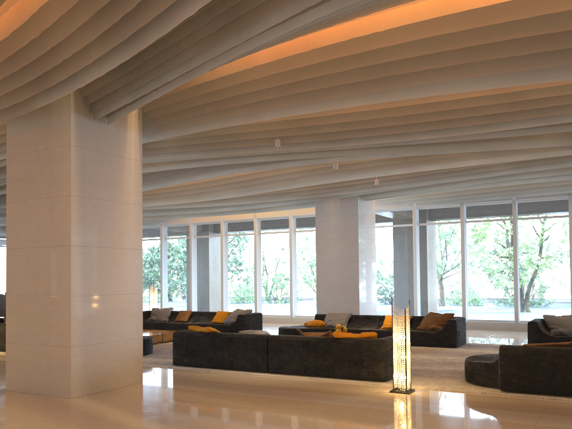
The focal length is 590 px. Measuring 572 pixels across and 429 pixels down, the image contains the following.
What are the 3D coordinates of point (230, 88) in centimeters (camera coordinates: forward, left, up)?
(758, 71, 159)

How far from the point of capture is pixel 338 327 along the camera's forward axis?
10.7 m

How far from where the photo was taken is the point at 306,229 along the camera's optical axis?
19.0 meters

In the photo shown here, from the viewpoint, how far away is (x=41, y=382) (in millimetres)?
7303

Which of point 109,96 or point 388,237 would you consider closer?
point 109,96

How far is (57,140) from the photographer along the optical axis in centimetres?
750

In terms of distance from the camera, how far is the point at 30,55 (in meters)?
6.35

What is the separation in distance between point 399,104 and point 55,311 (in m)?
5.35

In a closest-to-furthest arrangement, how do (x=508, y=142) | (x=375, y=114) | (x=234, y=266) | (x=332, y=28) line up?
(x=332, y=28) → (x=375, y=114) → (x=508, y=142) → (x=234, y=266)

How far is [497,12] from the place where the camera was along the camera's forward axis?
5705mm

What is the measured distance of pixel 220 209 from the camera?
17750mm

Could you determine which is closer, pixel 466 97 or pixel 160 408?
pixel 160 408

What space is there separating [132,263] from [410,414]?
4286 mm

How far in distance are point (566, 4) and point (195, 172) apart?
8.08 m

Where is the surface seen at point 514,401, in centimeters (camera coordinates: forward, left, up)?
(653, -261, -214)

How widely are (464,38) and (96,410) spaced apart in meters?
5.56

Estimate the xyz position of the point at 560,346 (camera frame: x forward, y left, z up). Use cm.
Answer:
(687, -328, -157)

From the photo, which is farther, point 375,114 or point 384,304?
point 384,304

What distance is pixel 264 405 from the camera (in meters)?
6.50

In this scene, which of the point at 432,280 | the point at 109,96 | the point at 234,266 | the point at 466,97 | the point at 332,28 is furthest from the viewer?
the point at 234,266

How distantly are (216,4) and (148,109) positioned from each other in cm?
343

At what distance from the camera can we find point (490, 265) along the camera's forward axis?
52.8 ft

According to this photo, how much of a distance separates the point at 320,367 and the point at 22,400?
3.89 metres
